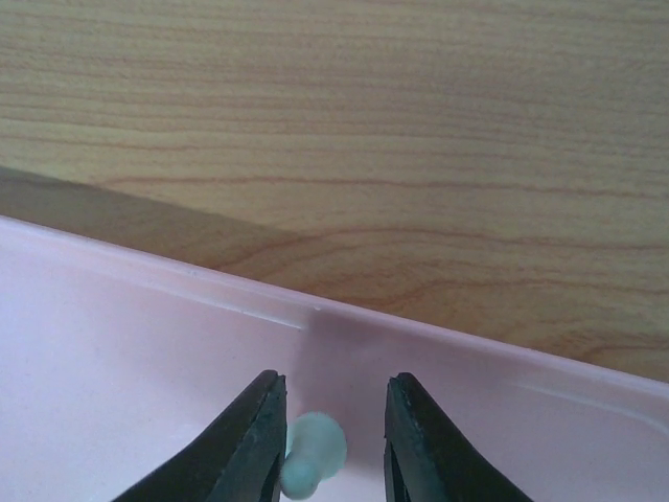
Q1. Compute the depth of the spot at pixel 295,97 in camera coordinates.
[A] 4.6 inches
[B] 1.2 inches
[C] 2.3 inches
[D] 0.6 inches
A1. [A] 4.6 inches

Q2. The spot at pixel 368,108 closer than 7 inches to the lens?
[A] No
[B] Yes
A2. [B] Yes

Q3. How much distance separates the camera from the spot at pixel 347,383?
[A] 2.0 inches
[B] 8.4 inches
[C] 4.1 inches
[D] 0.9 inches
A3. [C] 4.1 inches

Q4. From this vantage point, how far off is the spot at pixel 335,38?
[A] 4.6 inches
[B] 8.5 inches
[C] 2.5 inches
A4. [A] 4.6 inches

